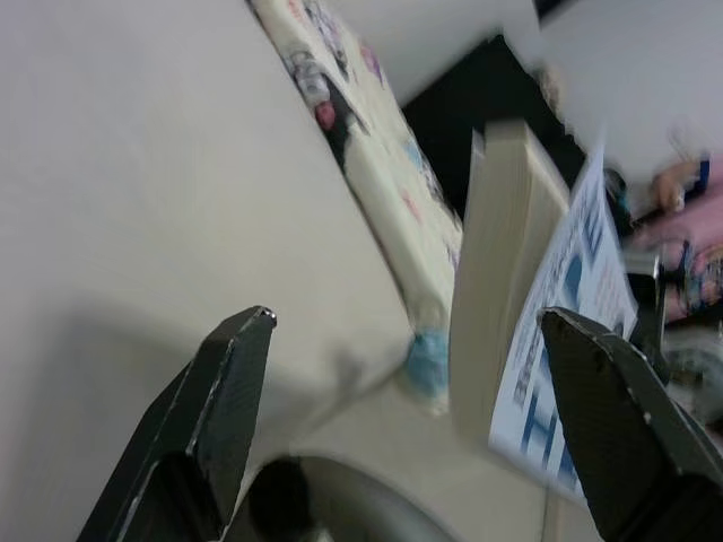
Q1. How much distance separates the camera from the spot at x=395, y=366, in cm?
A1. 61.5 cm

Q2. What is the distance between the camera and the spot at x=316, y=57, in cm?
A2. 82.2 cm

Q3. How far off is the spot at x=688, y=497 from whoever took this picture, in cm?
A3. 6.5 cm

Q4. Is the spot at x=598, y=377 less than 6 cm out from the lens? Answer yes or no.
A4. no

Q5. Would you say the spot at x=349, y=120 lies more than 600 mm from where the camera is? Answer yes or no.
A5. yes

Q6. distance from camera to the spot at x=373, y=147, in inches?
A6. 30.5 in

